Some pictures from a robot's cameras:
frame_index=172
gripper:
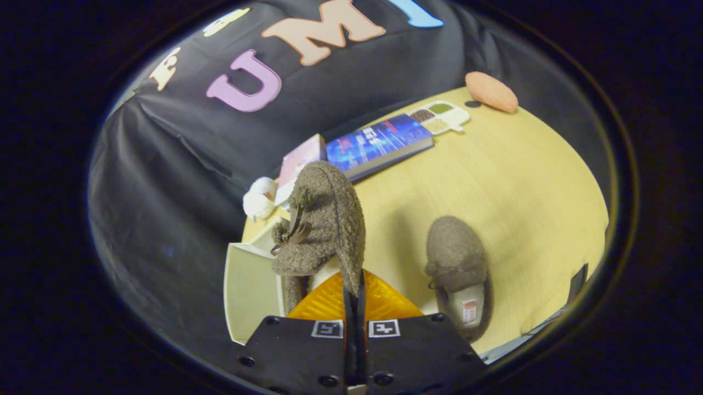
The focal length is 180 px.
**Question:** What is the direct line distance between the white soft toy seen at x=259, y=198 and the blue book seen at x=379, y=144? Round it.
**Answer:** 44cm

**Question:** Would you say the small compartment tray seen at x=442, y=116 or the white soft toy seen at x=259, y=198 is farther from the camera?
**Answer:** The white soft toy

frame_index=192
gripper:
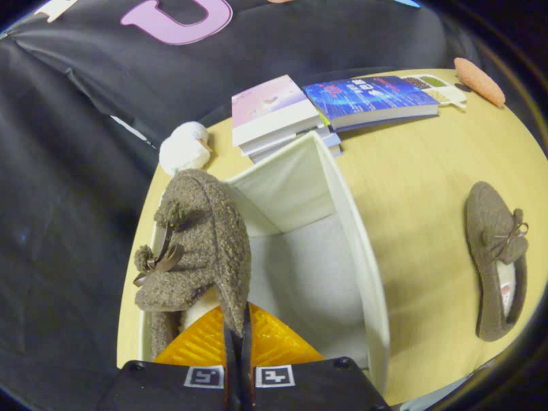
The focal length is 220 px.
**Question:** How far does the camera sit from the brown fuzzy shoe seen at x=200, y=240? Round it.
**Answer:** 13cm

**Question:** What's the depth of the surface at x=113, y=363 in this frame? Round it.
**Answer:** 39cm

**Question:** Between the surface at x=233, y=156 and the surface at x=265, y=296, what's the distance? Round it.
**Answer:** 38cm

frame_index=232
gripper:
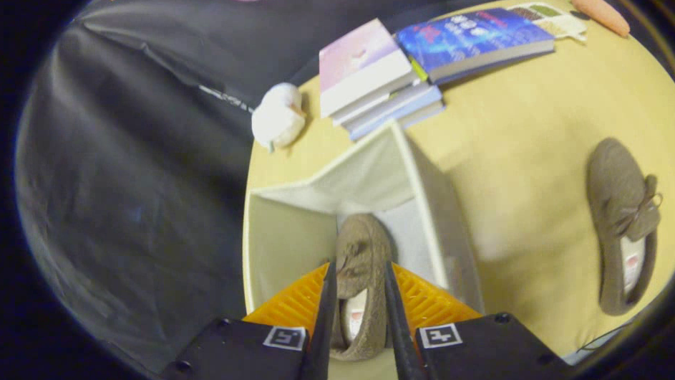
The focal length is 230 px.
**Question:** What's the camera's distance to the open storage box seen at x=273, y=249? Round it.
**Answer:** 26cm

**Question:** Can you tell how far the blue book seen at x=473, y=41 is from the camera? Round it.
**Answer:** 25cm

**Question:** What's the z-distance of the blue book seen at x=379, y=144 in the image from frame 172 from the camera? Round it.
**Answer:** 42cm

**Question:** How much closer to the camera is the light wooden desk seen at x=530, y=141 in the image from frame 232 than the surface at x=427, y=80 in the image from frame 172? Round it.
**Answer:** 27cm

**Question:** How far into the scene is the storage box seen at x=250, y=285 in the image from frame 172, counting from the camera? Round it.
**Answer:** 30cm

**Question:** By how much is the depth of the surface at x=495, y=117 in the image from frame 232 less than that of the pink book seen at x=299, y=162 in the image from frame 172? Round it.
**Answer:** 23cm

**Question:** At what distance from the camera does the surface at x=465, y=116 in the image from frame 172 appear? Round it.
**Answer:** 37cm

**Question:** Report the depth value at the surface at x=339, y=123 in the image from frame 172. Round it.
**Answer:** 67cm

